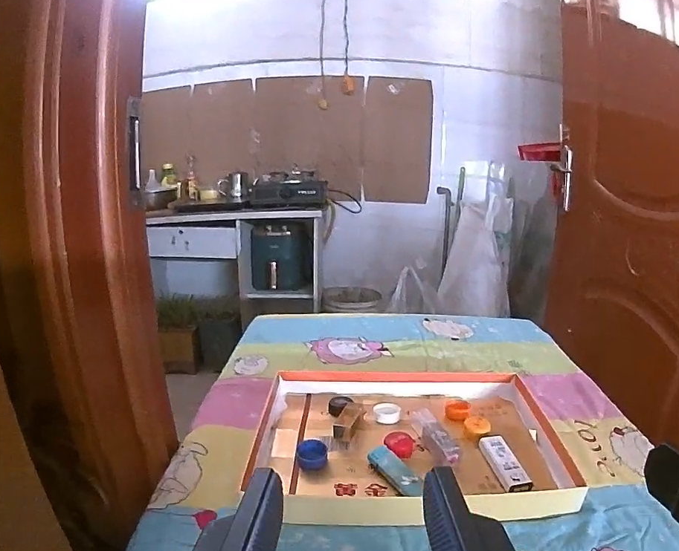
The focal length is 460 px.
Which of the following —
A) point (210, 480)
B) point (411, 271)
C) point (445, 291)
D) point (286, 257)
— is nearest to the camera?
point (210, 480)

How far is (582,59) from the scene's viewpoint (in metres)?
0.998

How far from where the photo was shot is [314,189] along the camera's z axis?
71.80 inches

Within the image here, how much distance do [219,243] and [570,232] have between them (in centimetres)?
134.5

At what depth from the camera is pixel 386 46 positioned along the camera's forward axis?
7.097ft

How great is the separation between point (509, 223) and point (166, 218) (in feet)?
4.559

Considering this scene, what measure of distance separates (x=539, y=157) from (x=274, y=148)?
4.205 ft

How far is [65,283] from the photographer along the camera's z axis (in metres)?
0.282

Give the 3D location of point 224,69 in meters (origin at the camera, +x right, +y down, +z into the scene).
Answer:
(-0.600, -1.115, 2.203)

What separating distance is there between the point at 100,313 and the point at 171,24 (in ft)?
8.051

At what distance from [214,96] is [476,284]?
5.359ft

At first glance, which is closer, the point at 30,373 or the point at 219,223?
the point at 30,373

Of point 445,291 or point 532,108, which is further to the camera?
point 532,108

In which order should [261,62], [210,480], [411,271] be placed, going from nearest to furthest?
1. [210,480]
2. [411,271]
3. [261,62]

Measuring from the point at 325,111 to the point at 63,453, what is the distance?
2.193 metres

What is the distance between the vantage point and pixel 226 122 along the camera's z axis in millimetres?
2265

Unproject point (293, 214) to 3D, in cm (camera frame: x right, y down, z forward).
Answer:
(-18.1, -24.6, 180.0)

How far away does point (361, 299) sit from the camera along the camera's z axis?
7.184 feet

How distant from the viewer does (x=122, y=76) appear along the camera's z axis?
32.5 cm

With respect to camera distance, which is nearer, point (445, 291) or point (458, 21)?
point (445, 291)

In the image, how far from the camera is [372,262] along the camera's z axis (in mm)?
2336

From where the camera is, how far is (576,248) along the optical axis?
1.101 m

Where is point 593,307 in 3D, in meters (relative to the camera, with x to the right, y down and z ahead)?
(0.623, 0.058, 1.004)
